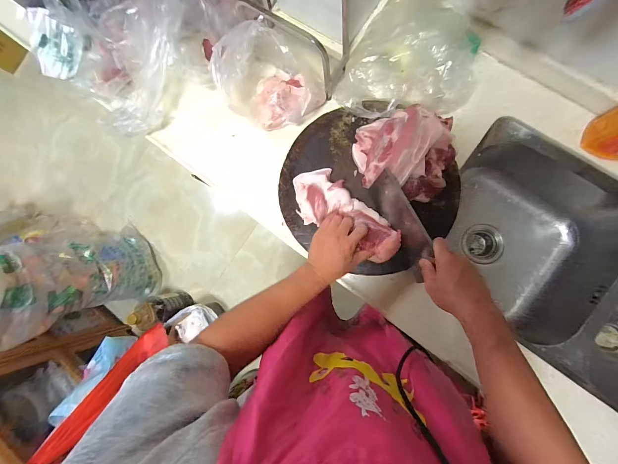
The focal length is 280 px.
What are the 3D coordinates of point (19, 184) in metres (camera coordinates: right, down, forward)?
(-2.050, -0.334, 2.007)

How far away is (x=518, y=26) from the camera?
1.768 ft

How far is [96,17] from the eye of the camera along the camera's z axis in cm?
66.9

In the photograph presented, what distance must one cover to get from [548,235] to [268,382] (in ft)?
2.726

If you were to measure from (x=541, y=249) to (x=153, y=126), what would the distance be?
3.431 feet

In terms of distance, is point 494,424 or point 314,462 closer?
point 314,462

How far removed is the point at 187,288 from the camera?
154.9cm

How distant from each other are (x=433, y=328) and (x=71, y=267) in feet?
4.464

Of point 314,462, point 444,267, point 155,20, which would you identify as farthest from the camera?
point 155,20

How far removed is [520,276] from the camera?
79.0 cm

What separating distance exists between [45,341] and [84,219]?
2.503 ft

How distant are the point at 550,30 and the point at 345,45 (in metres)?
0.366

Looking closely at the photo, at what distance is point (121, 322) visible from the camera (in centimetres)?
148.0

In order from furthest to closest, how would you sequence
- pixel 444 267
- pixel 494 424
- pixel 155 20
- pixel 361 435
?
pixel 155 20 → pixel 444 267 → pixel 494 424 → pixel 361 435

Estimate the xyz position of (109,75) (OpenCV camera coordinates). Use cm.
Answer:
(-46.2, -36.2, 65.7)

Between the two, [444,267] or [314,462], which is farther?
[444,267]

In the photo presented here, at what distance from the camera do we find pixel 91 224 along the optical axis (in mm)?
1665

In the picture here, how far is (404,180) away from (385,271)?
0.598 ft

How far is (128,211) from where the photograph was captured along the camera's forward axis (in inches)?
67.25

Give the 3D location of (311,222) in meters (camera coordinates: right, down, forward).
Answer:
(0.006, -0.020, 0.583)

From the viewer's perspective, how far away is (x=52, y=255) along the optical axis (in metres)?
1.117

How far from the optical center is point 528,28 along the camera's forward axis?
53.1 centimetres

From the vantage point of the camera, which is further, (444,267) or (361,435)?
(444,267)
